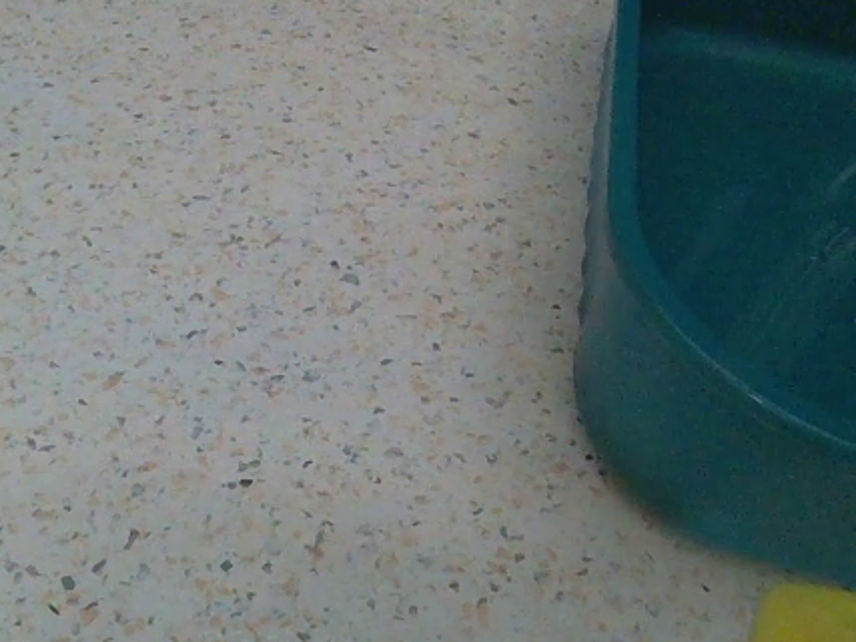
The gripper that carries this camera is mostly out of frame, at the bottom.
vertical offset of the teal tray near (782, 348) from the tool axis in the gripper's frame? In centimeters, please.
2.8 centimeters down

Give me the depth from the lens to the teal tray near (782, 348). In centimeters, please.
22.0 centimeters

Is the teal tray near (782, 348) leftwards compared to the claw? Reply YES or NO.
NO

